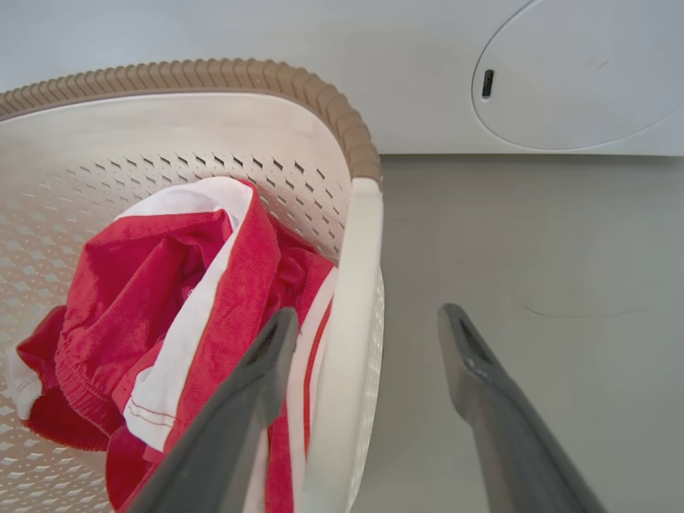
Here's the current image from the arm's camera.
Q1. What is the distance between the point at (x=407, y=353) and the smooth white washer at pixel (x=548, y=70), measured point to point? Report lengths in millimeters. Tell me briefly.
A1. Roughly 192 millimeters.

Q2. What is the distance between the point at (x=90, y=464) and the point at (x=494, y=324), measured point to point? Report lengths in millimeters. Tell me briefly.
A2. Roughly 299 millimeters.

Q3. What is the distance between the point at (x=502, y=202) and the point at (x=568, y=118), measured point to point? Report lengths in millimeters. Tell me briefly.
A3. Roughly 86 millimeters.

